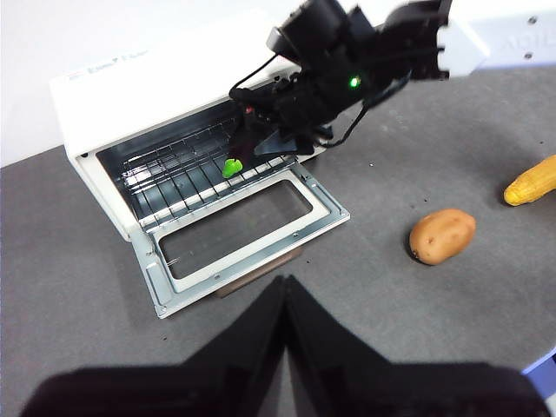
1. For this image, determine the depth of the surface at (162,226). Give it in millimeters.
I'd estimate 594 mm.
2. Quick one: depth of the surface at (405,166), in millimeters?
Estimated at 675 mm.
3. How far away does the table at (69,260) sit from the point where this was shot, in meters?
I'd estimate 0.626 m.
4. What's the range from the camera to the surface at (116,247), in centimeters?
The camera is 63.3 cm from the surface at (116,247).
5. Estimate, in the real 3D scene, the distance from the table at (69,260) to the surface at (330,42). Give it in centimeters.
I'd say 51.5 cm.
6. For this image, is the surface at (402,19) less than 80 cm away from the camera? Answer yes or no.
Yes.
